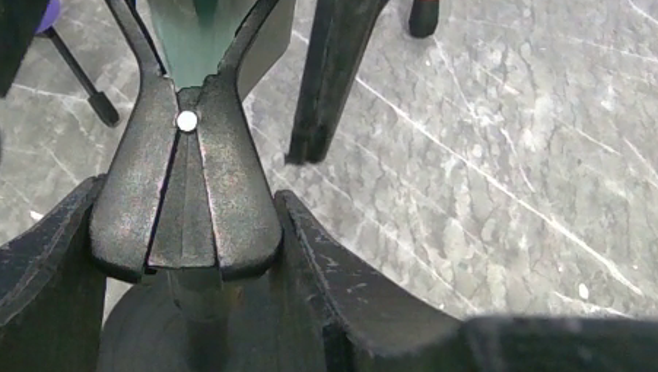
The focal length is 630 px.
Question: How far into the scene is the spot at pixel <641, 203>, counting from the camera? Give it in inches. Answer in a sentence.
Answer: The picture puts the spot at pixel <641, 203> at a depth of 16.5 inches.

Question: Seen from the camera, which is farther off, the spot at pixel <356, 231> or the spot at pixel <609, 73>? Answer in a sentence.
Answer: Ranking the spot at pixel <356, 231> and the spot at pixel <609, 73> by depth, the farther comes out as the spot at pixel <609, 73>.

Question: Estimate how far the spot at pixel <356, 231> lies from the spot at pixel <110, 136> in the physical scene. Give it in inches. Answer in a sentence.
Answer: Measured point to point, the spot at pixel <110, 136> and the spot at pixel <356, 231> are 6.2 inches apart.

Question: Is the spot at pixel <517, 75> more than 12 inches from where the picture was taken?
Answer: yes

